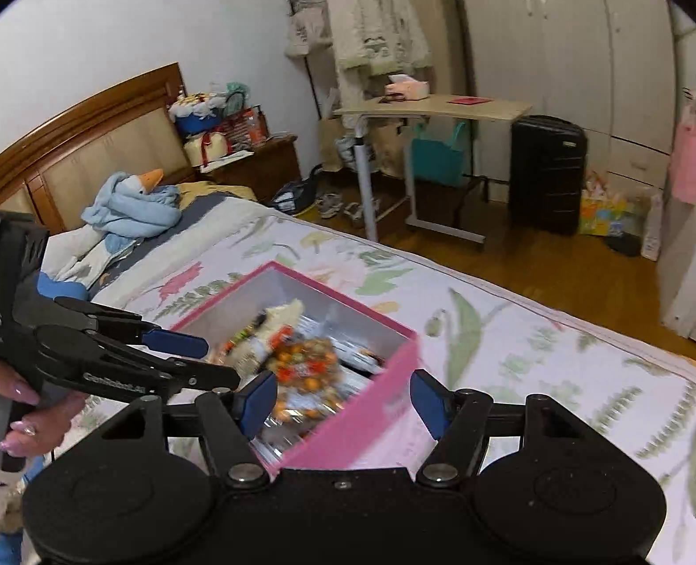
**From the camera, how far is point (386, 130)?**
1.47 m

**Distance of point (469, 449) from the lens?**
0.06 m

**Let me check the distance from point (358, 232) to point (386, 130).**
0.53 m

